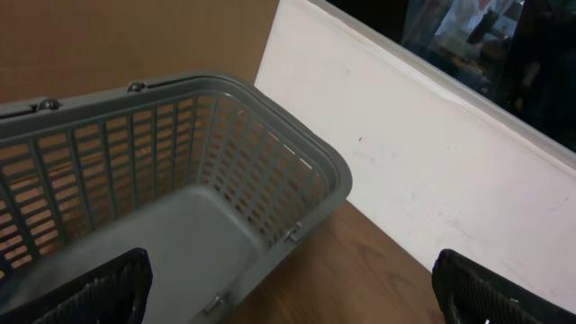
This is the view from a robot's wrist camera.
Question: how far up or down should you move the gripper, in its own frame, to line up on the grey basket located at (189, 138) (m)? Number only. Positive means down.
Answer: 0.109

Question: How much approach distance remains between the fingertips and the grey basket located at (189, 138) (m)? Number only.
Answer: 0.394

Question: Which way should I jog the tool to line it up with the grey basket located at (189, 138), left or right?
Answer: left

